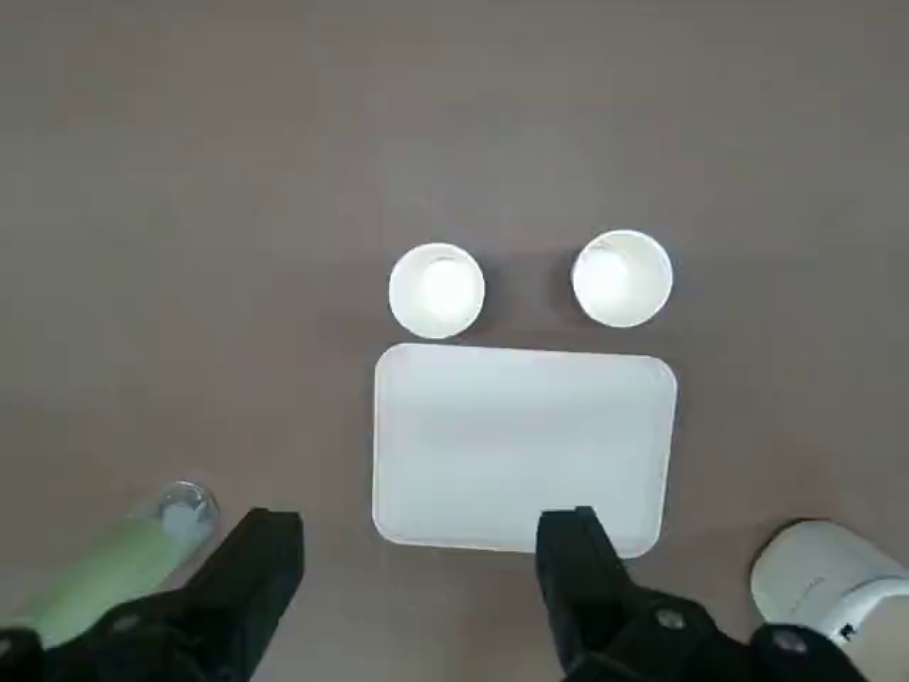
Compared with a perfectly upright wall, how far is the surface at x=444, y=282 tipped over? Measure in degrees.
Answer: 84
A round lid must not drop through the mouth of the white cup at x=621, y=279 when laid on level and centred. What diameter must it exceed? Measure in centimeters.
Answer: 7
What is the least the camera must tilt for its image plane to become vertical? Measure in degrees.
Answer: 81
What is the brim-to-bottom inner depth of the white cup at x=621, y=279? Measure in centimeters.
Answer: 10
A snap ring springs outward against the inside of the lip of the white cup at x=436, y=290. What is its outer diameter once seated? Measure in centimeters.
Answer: 7
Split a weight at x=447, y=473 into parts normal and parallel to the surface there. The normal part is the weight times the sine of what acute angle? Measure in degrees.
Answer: 90
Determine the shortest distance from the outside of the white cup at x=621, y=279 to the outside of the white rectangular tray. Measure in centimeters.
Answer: 4
